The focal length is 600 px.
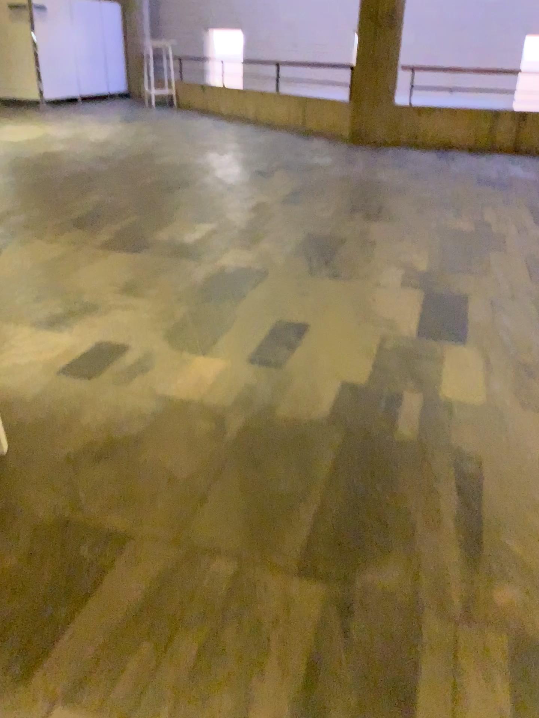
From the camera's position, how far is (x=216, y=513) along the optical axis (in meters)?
1.48

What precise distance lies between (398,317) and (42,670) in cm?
197

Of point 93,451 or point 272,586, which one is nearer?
point 272,586

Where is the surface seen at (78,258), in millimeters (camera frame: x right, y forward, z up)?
(-1039, 3260, 510)

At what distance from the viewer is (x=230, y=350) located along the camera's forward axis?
228 cm

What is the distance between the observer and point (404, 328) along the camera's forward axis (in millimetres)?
2539

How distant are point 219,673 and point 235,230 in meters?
3.04

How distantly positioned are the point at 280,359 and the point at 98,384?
66cm

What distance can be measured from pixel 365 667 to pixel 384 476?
588mm

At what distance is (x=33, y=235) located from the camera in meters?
3.61

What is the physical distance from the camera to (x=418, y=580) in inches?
51.8

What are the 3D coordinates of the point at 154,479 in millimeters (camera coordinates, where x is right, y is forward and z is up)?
(-303, 1582, -342)

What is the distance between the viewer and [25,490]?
1.54m

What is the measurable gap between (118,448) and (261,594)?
646 millimetres

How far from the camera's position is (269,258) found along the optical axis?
3.31 meters

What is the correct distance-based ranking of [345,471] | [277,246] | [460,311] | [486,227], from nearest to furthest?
[345,471] < [460,311] < [277,246] < [486,227]

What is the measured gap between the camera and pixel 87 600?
1.24 metres

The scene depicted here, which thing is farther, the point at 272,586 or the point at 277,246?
the point at 277,246

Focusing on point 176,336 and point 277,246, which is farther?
point 277,246

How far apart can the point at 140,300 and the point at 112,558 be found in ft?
5.13

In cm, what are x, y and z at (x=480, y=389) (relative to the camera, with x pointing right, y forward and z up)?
(75, 211, -14)

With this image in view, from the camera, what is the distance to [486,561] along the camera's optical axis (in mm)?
1380

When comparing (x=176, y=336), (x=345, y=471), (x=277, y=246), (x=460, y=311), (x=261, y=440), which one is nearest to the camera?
(x=345, y=471)
